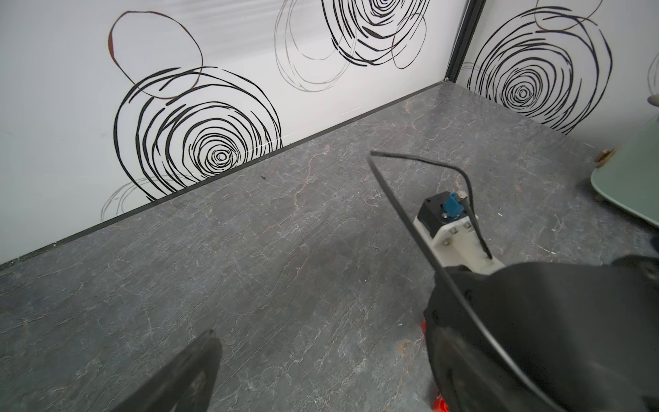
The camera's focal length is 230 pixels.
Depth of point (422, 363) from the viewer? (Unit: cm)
Estimated at 28.6cm.
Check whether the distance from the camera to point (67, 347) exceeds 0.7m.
No
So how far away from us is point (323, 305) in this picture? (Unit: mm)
Around 331mm.
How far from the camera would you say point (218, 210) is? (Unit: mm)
Roughly 440mm from the viewpoint.
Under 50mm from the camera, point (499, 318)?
No
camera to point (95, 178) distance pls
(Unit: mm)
412mm from the camera.
